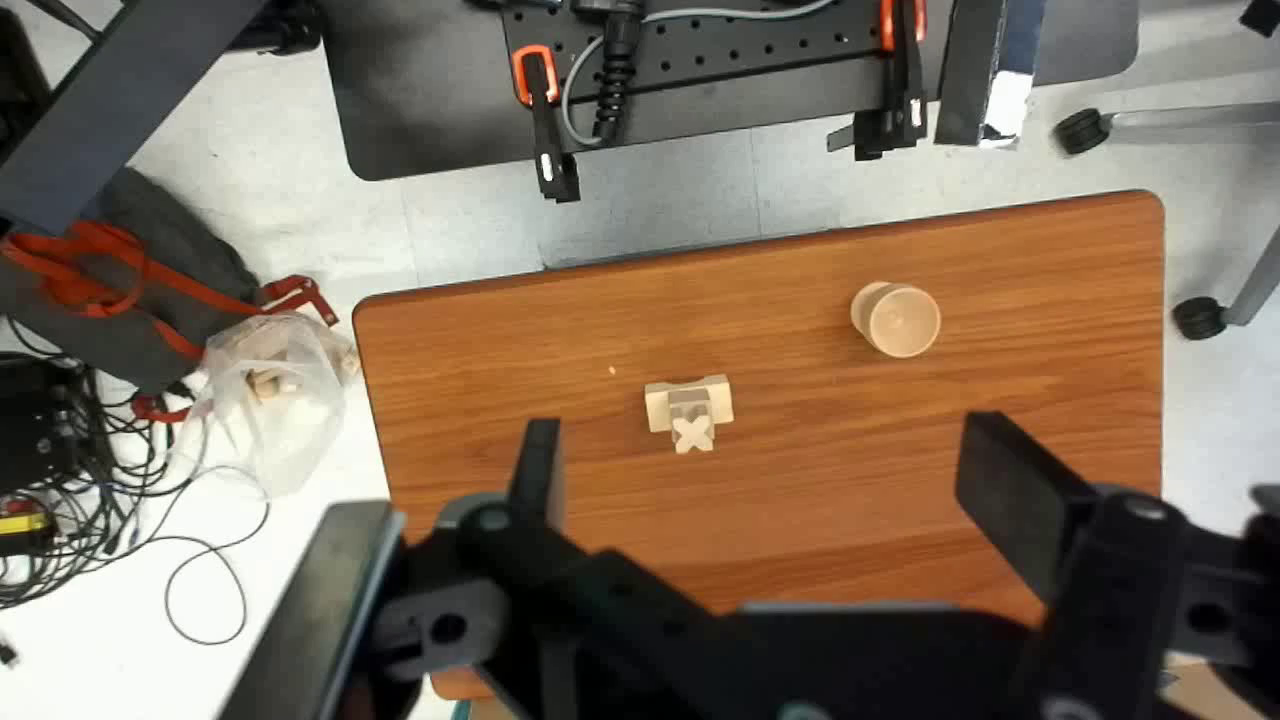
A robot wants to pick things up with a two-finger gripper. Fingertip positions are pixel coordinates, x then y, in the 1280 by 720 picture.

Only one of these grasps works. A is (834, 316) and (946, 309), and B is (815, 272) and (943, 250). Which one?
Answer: A

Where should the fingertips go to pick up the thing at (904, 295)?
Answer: [[864, 357], [916, 272]]

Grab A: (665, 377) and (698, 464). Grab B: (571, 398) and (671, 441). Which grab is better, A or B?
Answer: A

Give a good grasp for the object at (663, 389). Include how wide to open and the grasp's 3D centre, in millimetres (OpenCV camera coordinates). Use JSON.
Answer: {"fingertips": [[683, 368], [704, 466]], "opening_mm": 71, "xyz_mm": [38, 39, 499]}

